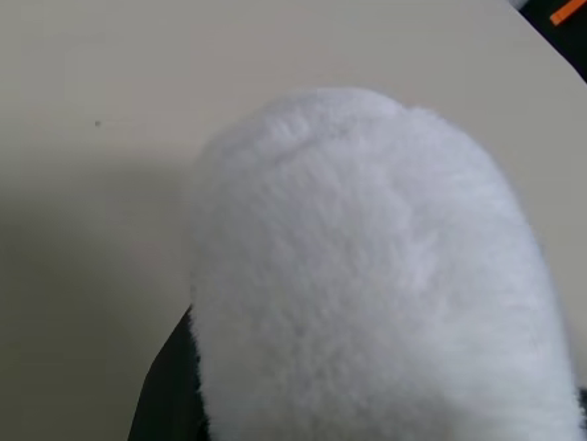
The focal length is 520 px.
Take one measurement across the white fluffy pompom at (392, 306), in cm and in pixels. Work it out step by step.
True span ≈ 5.3 cm
Endpoints: (190, 313), (557, 301)
Span in the image = sqrt((557 - 190)^2 + (313 - 301)^2) = 367 px
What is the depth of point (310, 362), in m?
0.065
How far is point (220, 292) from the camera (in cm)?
7.4
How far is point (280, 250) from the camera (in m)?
0.071
